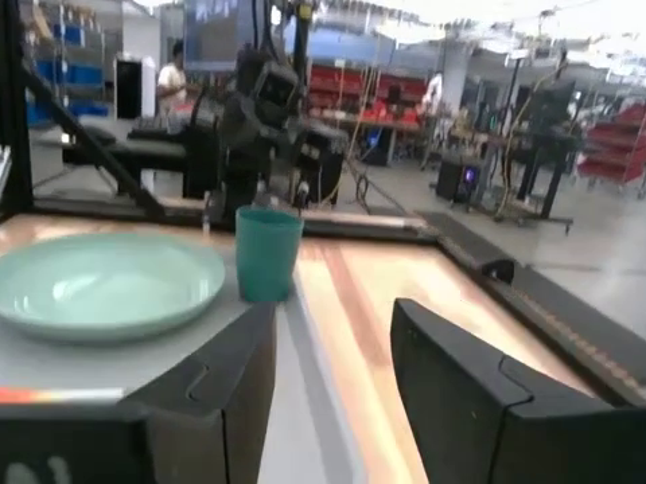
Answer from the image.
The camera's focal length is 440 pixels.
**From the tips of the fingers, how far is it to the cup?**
0.387 meters

